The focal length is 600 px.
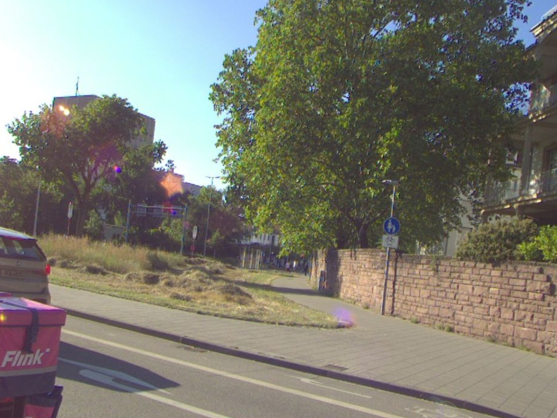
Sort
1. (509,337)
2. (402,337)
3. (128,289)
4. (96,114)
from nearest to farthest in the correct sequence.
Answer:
(402,337) < (509,337) < (128,289) < (96,114)

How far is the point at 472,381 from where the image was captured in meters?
10.0

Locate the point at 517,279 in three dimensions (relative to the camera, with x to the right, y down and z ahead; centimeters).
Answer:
(631, 185, 1639)

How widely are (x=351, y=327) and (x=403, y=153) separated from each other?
10.8 meters

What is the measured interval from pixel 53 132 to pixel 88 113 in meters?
2.84

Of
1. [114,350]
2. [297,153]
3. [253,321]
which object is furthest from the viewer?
[297,153]

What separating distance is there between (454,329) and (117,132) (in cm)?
2924

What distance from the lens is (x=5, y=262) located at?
26.6 ft

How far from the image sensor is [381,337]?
1463 cm

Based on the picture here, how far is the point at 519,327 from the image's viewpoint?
16130mm

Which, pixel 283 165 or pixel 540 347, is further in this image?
pixel 283 165

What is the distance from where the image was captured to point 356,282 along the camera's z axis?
83.9ft

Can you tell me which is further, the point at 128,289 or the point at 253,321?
the point at 128,289

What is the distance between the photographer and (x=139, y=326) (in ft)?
37.9

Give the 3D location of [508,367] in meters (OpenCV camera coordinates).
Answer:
(4.58, 3.09, 12.20)

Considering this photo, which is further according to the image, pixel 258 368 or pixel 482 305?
pixel 482 305

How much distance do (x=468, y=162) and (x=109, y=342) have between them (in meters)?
21.0

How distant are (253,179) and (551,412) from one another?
94.8 ft

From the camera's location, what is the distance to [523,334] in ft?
52.4

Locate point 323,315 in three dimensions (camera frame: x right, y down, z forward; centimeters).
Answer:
(132, 308, 1785)

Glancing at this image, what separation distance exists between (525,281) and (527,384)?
604cm

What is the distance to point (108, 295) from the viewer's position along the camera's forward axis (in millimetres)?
15887

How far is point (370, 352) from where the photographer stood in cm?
1185
